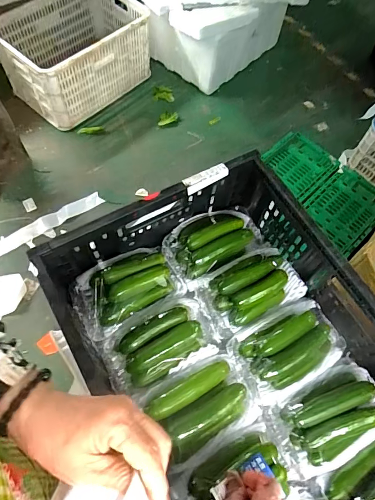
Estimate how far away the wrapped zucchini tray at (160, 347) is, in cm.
56.3
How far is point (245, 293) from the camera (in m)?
0.57
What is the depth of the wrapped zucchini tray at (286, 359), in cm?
56.4
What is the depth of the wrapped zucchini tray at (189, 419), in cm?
52.2
